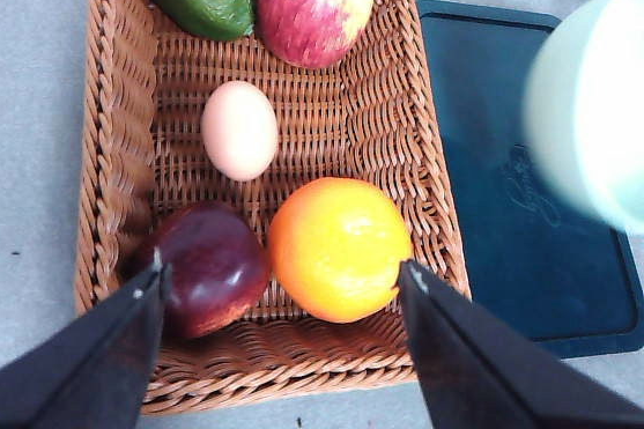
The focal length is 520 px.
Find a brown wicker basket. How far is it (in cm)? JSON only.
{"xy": [357, 119], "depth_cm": 35.2}
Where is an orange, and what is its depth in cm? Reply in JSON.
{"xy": [339, 238], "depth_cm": 26.4}
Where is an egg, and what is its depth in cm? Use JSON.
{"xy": [239, 121], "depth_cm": 29.4}
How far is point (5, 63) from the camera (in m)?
0.32
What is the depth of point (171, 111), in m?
0.33
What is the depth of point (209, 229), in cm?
24.9
